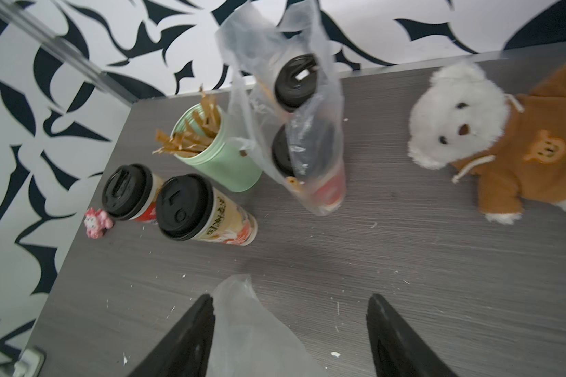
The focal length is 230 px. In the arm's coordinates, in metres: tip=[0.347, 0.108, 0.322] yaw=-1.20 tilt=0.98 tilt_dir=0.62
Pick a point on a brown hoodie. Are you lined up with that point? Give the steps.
Brown hoodie: pixel (525, 128)
Spot straight below the gripper: (364, 300)
Offset right in the picture ≈ 0.227 m
Offset up in the picture ≈ 0.183 m
Picture right, in the arm's axes = (cos(yaw), sin(yaw)) = (cos(-1.20), sin(-1.20)) = (0.362, -0.932)
Picture up, in the arm's axes = (-sin(yaw), cos(yaw)) = (0.932, 0.362)
Move = offset right · picture right + offset up · picture up = 0.227 · (0.362, -0.932) + 0.183 · (0.932, 0.362) = (0.253, -0.145) m
New position = tip + move = (0.347, 0.108) + (0.253, -0.145) = (0.600, -0.037) m
Length of the move = √(0.253² + (-0.145)²) = 0.292 m
Lined up (within 0.02 m)? 0.292 ≥ 0.02, so no
